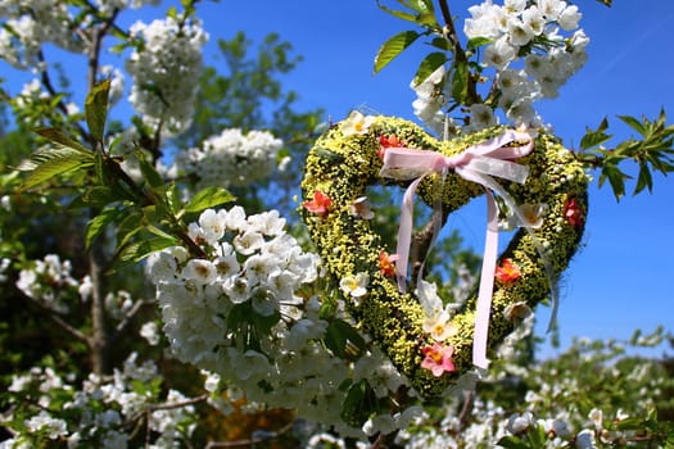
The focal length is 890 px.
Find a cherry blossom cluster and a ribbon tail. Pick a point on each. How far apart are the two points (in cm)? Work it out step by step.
Cherry blossom cluster: pixel (263, 320), depth ≈ 70.3 cm
Ribbon tail: pixel (485, 286), depth ≈ 74.1 cm
Difference across the image ≈ 18.3 cm
Depth difference = 74.1 − 70.3 = 3.8 cm
Total distance = √(difference across the image² + depth difference²) = √(18.3² + 3.8²) = 18.7 cm
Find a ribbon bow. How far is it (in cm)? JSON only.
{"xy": [469, 171], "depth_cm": 76.3}
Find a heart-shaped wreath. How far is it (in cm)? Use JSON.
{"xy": [444, 189], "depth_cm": 79.4}
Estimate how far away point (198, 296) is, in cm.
70.9
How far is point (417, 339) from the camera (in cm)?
74.2
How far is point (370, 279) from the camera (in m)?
0.761
